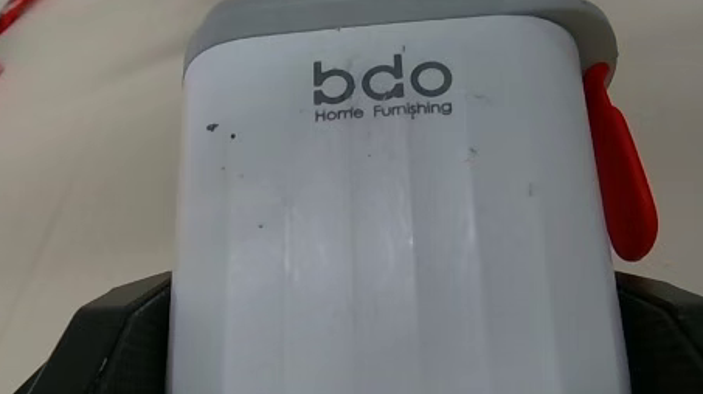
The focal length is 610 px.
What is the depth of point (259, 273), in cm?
7.9
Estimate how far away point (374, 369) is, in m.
0.073
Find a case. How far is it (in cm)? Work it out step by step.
Pixel: (393, 270)
Edge pixels: (173, 280), (612, 262)
Size in pixels = √((612 − 173)² + (280 − 262)²) = 439 px
Actual size ≈ 5.8 cm
Distance from the camera = focal length × actual size ÷ size in pixels = 610 × 5.8 ÷ 439 = 8.1 cm
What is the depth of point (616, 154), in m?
0.098
